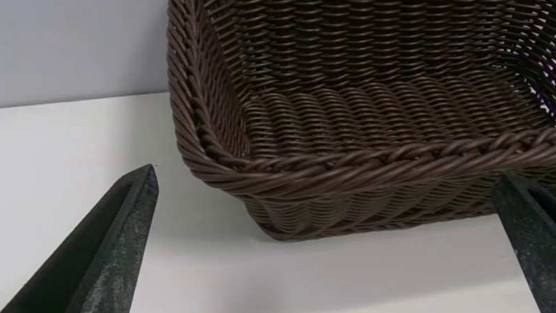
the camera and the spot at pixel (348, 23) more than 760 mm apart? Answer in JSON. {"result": false}
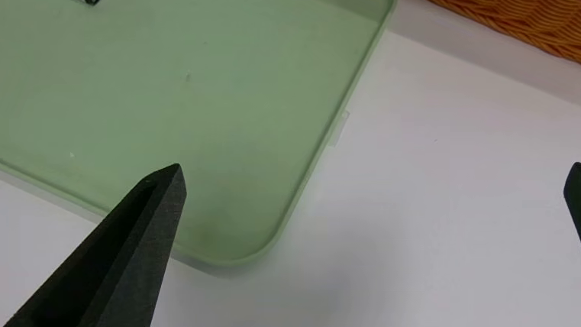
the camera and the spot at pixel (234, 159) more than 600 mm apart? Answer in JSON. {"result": false}
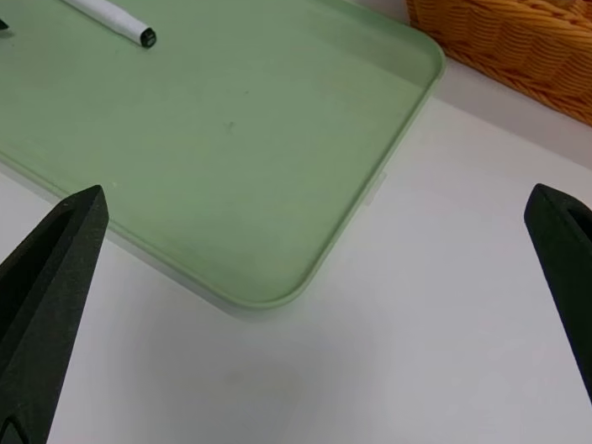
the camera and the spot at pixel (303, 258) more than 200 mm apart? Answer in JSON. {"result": true}
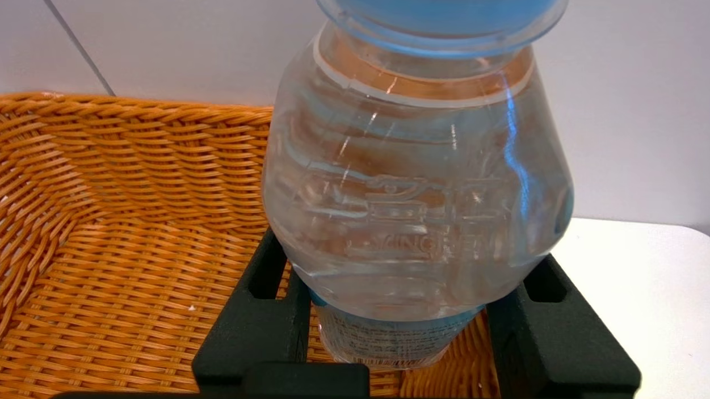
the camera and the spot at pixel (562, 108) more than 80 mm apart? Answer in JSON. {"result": true}
